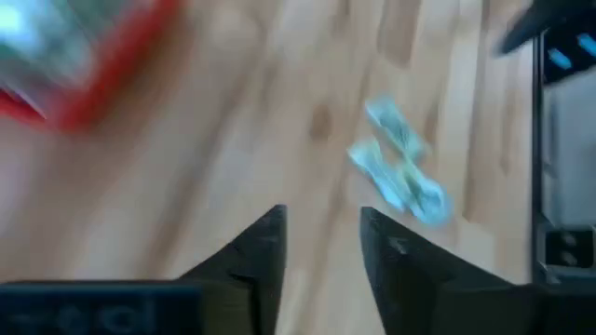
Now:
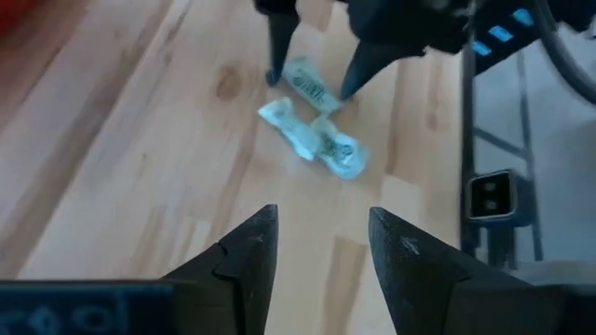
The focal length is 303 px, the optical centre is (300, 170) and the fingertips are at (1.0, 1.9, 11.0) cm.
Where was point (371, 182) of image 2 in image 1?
[450, 229]
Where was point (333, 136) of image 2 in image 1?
[417, 179]
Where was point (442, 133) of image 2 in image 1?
[514, 174]
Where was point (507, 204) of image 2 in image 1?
[589, 260]
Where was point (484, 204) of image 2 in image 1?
[561, 256]
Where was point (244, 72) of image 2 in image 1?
[336, 110]
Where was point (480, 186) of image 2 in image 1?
[558, 238]
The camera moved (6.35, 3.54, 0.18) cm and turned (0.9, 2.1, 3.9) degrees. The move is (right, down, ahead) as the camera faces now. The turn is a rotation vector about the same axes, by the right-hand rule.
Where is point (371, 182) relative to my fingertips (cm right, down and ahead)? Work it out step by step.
Match in image 1: (450, 229)
Lens distortion: small
With the camera's turn undone = (450, 229) rotated by (-0.9, -2.1, -3.9) degrees = (441, 223)
Shift in x = 441 - 371 = 70 px
Pixels from centre = 441 - 300 = 141 px
Depth = (focal length × move right - pixels from centre × move ahead) / shift = (303 × 6.35 - 141 × 0.18) / 70 = (1924.05 - 25.38) / 70 = 1898.67 / 70 = 27.1 cm
Right of the camera = (x - centre x) × depth / focal length = (371 - 300) × 27.1 / 303 = 6.4 cm
Down from the camera = (y - centre y) × depth / focal length = (182 - 170) × 27.1 / 303 = 1.1 cm
Offset = (right, down, depth) - fingertips = (6.4, 1.1, 27.1) - (1.0, 1.9, 11.0) = (5.4, -0.8, 16.1) cm
Would the fingertips close on that exact spot? no
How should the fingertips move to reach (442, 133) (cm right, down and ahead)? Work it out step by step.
Match in image 1: (514, 174)
Lens distortion: small
With the camera's turn undone = (514, 174) rotated by (-0.9, -2.1, -3.9) degrees = (498, 165)
Shift in x = 498 - 442 = 56 px
Pixels from centre = 498 - 300 = 198 px
Depth = (focal length × move right - pixels from centre × move ahead) / shift = (303 × 6.35 - 198 × 0.18) / 56 = (1924.05 - 35.64) / 56 = 1888.41 / 56 = 33.7 cm
Right of the camera ≈ 15.9 cm
Down from the camera ≈ -4.2 cm
Offset = (right, down, depth) - fingertips = (15.9, -4.2, 33.7) - (1.0, 1.9, 11.0) = (14.9, -6.1, 22.7) cm
Would the fingertips close on that exact spot? no
